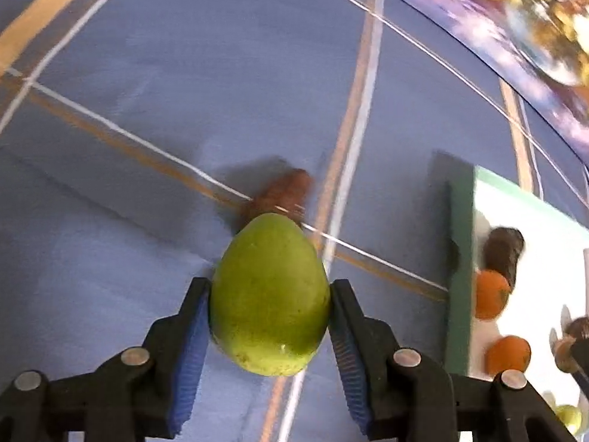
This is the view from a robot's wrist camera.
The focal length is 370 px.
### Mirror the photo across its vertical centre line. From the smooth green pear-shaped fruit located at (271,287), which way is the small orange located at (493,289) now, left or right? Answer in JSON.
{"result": "left"}

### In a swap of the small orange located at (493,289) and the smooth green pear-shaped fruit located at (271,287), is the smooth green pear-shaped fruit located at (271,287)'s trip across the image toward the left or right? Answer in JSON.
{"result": "right"}

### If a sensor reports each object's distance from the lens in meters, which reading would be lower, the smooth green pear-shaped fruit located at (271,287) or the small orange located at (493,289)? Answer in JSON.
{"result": "the smooth green pear-shaped fruit"}

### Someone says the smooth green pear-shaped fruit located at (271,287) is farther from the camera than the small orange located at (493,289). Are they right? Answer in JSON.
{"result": "no"}

